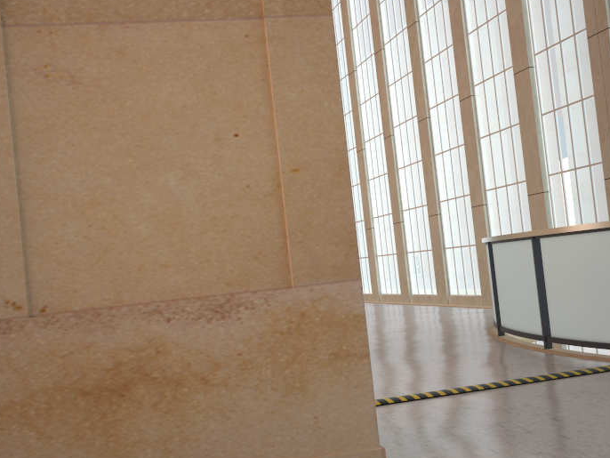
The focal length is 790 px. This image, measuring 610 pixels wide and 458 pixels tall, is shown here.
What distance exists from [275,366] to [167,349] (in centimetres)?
82

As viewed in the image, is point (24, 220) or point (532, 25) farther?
point (532, 25)

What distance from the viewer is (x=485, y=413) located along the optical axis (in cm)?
769

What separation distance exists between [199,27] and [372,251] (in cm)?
2937

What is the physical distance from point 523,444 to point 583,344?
4.84m

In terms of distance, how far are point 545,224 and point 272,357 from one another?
17.8m

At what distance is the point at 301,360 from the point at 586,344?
6.18 m

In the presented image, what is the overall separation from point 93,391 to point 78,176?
1.54 m

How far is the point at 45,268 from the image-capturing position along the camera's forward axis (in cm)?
546

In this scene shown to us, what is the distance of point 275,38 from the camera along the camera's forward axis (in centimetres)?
603

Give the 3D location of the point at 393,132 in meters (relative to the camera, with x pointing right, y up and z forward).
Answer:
(3.52, 3.87, 31.85)

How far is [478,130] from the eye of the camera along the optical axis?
25.5 metres

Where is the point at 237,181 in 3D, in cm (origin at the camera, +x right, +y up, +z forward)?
(-51, 35, 590)

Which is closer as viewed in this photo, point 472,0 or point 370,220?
point 472,0

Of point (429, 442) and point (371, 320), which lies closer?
point (429, 442)

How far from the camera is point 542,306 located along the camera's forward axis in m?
11.8

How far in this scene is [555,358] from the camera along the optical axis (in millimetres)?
10857

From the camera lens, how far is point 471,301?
87.8 ft

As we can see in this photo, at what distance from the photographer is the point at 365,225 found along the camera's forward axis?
35.4 meters

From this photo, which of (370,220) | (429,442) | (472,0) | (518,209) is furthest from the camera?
(370,220)

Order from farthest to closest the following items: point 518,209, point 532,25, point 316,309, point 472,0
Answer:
point 472,0 > point 518,209 > point 532,25 > point 316,309

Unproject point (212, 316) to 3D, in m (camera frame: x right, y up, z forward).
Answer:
(-0.68, -0.64, 5.74)

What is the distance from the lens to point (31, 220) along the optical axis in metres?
5.46
